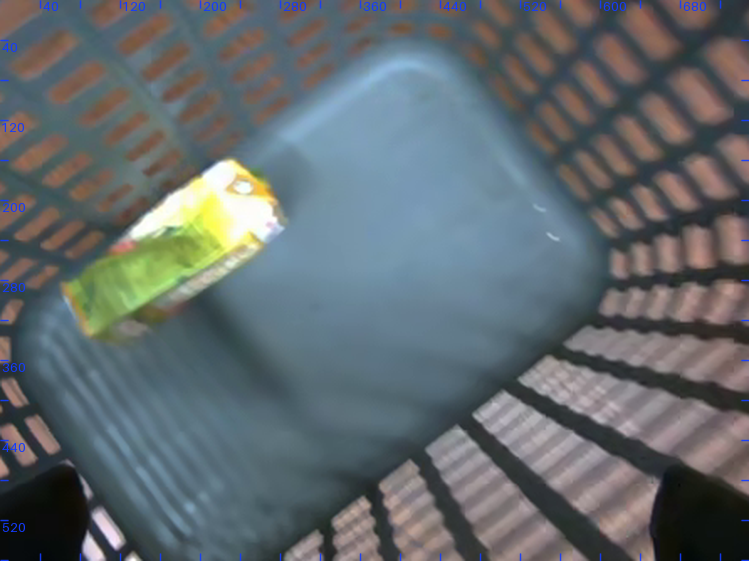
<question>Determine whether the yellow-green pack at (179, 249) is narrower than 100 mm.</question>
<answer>yes</answer>
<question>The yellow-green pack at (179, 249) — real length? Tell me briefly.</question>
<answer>131 mm, roughly.</answer>
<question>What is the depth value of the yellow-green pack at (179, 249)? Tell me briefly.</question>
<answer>The camera is 313 mm from the yellow-green pack at (179, 249).</answer>
